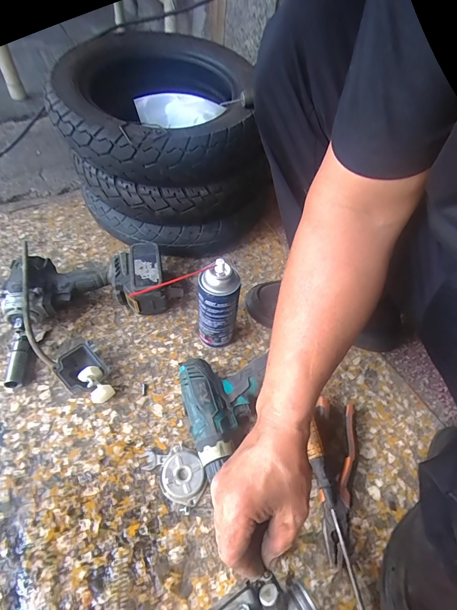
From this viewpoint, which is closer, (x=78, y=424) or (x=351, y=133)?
(x=351, y=133)

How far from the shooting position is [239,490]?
0.256 metres

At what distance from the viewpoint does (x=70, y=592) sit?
1.149 feet

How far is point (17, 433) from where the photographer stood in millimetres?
439

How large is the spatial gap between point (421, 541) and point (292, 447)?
0.765ft

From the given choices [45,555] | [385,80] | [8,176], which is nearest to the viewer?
[385,80]

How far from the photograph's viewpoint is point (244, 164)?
0.545 m

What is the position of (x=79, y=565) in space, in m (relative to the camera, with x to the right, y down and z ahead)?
(-0.167, 0.291, 0.364)

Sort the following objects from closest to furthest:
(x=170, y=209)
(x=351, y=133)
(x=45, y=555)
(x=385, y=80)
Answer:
(x=385, y=80)
(x=351, y=133)
(x=45, y=555)
(x=170, y=209)

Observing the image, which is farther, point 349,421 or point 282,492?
point 349,421

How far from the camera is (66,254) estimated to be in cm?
62.4

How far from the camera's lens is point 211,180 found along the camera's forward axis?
0.525 meters

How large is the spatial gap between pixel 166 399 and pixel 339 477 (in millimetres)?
259

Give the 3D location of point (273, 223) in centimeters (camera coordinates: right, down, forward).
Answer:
(10.0, -18.1, 72.6)

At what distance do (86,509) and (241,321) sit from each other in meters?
0.341

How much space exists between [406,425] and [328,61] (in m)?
0.474

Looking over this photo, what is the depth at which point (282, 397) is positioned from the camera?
0.953 feet

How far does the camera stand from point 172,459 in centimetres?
41.7

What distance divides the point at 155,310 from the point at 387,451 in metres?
0.409

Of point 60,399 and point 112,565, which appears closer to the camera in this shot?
point 112,565

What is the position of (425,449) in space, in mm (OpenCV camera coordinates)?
(282, 206, 466)

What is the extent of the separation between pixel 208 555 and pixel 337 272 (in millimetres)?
353

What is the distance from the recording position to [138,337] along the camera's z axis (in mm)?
536
